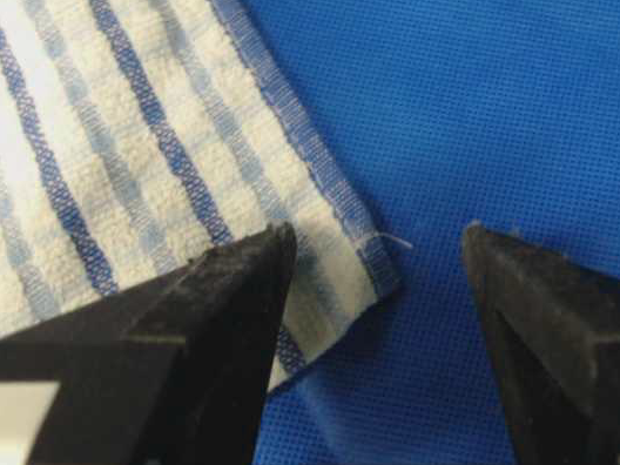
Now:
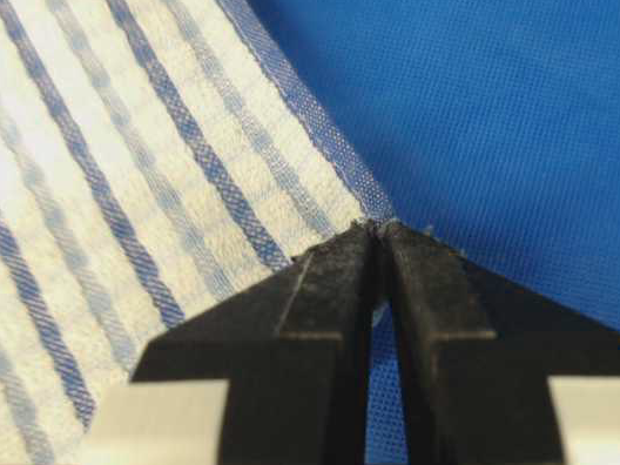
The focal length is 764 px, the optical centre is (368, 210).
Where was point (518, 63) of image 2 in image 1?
[531, 18]
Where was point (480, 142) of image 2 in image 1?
[492, 103]
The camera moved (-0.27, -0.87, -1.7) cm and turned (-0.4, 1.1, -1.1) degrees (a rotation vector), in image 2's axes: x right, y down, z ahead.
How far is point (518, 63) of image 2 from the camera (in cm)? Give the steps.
In image 1: (531, 18)
Lens distortion: small
Corrected for the turn = (531, 18) rotated by (0.4, -1.1, 1.1) degrees = (520, 16)
Shift in y = 16 − 63 = -47 px
Pixels from centre = 16 − 210 = -194 px
Depth = (focal length × move down − pixels from centre × move ahead) ÷ shift = (764 × (-0.87) − (-194) × (-1.7)) ÷ (-47) = (-664.68 − 329.8) ÷ (-47) = -994.48 ÷ (-47) = 21.2 cm
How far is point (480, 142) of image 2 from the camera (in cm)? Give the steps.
In image 1: (492, 103)
Lens distortion: small
Corrected for the turn = (492, 103) rotated by (0.4, -1.1, 1.1) degrees = (479, 100)
Shift in y = 100 − 142 = -42 px
Pixels from centre = 100 − 210 = -110 px
Depth = (focal length × move down − pixels from centre × move ahead) ÷ shift = (764 × (-0.87) − (-110) × (-1.7)) ÷ (-42) = (-664.68 − 187) ÷ (-42) = -851.68 ÷ (-42) = 20.3 cm
